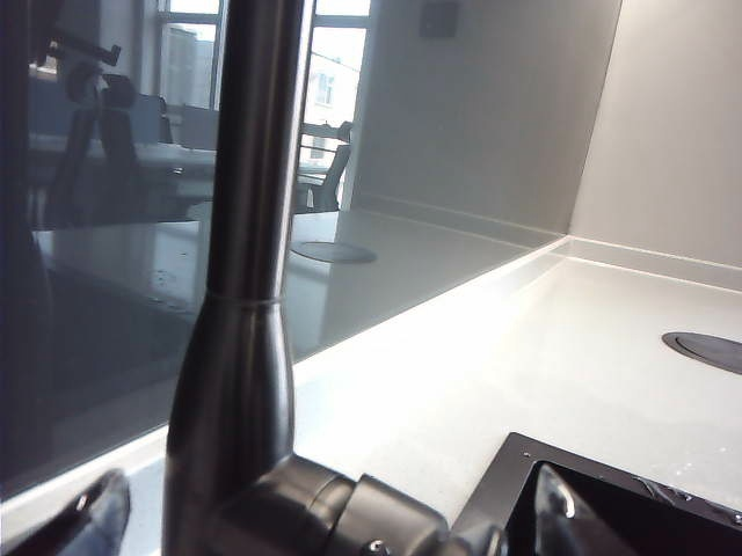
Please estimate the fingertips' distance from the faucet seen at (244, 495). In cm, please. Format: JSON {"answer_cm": 7.8}
